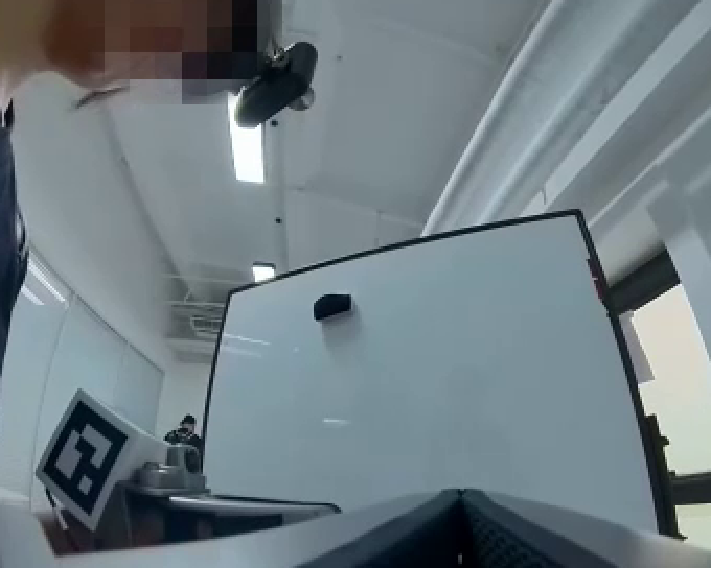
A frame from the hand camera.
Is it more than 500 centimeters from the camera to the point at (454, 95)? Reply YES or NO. NO
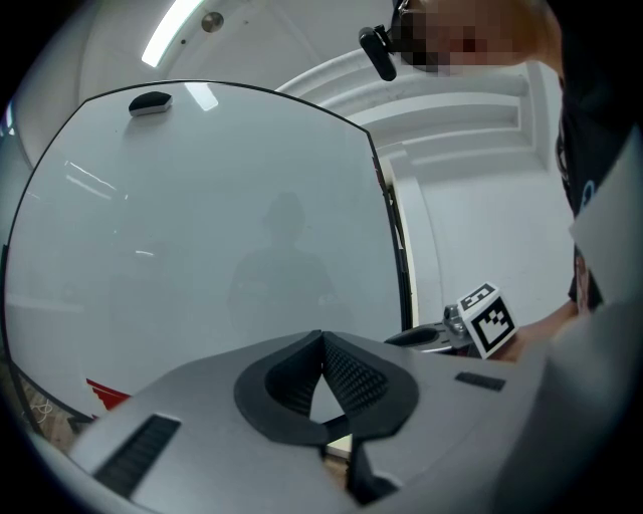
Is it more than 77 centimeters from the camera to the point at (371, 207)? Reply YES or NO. NO
